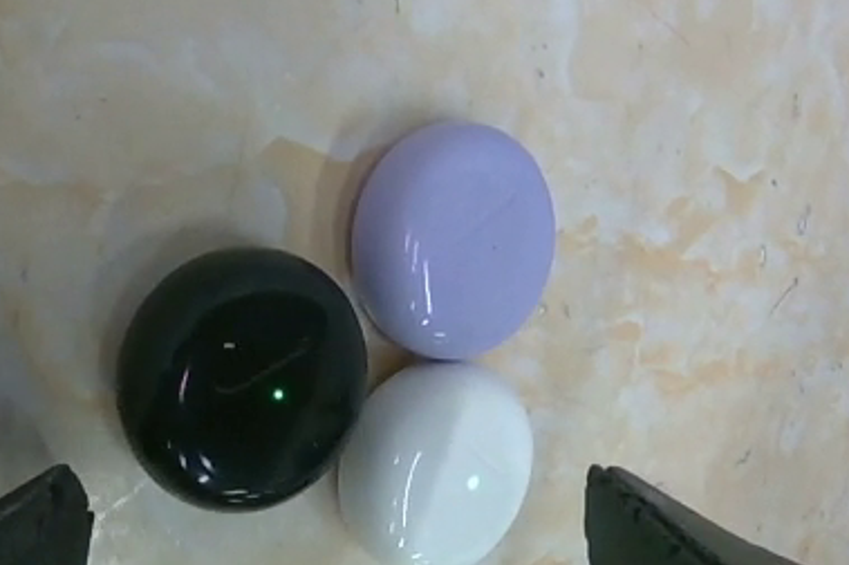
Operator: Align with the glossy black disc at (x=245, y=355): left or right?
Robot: Left
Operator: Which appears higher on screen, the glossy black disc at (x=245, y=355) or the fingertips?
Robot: The glossy black disc at (x=245, y=355)
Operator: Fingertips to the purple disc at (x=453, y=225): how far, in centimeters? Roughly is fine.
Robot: Approx. 6 centimeters
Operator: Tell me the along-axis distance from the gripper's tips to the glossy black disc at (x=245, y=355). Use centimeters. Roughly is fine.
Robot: Approx. 2 centimeters
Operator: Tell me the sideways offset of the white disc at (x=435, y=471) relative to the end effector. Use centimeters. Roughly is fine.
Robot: Right: 2 centimeters
